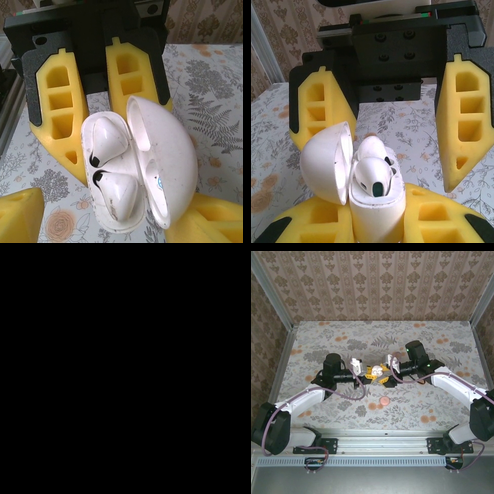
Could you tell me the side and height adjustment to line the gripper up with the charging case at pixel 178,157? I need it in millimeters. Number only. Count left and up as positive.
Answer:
(-24, 35)
